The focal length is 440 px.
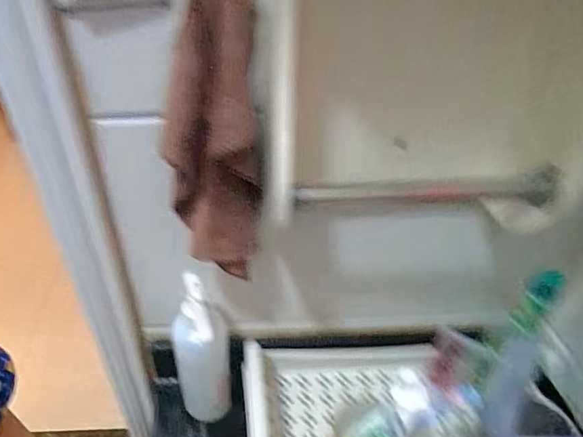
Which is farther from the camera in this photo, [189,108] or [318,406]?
[318,406]

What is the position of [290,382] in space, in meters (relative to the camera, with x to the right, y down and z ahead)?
(-0.003, 0.223, 0.578)

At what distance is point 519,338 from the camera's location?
0.458 m

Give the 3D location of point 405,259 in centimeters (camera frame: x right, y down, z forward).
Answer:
(12.7, 5.1, 53.3)

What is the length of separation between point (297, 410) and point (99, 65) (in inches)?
17.94

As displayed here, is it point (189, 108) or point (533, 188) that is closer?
point (189, 108)

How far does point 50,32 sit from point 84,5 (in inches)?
1.34

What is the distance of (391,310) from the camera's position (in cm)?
60.9

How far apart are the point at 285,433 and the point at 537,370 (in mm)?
277

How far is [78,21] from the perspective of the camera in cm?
33.6

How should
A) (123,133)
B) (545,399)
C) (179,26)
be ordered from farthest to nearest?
(545,399)
(123,133)
(179,26)

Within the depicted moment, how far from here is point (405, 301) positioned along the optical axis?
1.928ft

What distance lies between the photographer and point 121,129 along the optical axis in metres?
0.388

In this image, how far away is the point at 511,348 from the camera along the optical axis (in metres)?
0.465

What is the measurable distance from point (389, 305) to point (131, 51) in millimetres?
441

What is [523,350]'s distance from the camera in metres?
0.460

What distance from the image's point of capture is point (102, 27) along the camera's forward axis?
0.347 metres

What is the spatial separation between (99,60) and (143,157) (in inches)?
3.50

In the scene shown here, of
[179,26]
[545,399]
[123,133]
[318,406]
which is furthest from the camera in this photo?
[318,406]

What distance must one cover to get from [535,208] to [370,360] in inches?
11.03

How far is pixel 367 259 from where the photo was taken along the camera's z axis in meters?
0.542

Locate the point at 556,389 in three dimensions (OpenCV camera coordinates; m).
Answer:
(0.247, 0.165, 0.446)

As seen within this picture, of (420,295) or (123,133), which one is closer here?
(123,133)
